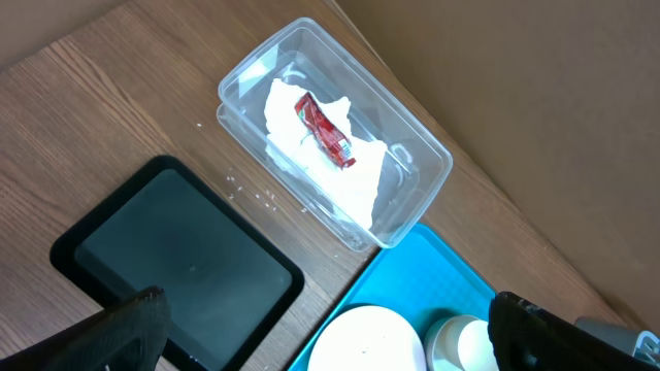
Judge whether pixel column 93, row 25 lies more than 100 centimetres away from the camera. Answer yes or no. No.
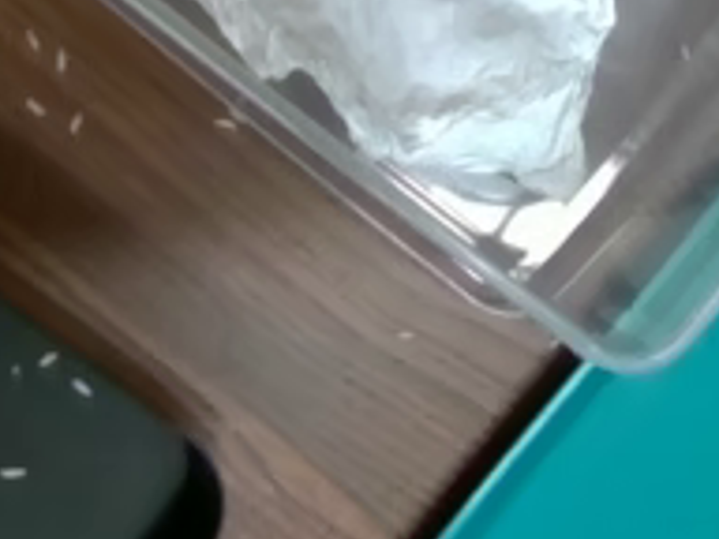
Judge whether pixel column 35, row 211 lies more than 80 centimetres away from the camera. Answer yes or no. No.
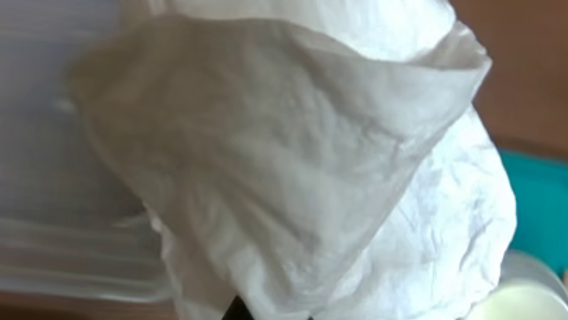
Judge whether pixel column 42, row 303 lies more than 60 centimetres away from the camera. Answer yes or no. No.
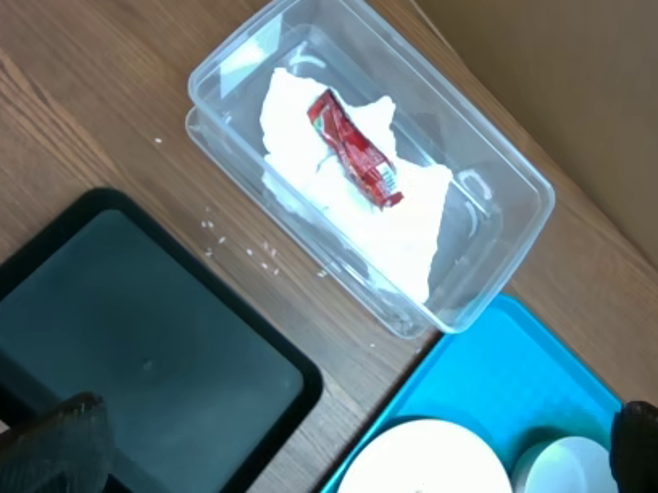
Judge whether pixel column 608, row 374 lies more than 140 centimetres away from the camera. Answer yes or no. No.
